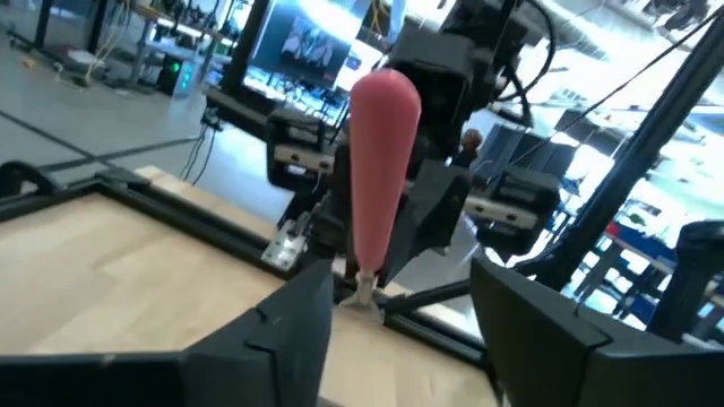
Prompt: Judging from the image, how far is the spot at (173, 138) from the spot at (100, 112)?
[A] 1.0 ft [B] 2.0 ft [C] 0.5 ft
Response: B

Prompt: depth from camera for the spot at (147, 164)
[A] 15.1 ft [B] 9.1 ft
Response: B

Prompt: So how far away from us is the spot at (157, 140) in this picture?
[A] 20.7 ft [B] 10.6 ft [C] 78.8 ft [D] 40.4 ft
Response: B

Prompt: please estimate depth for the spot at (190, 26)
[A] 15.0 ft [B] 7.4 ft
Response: A

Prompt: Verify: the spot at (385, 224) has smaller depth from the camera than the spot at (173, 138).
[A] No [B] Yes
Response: B

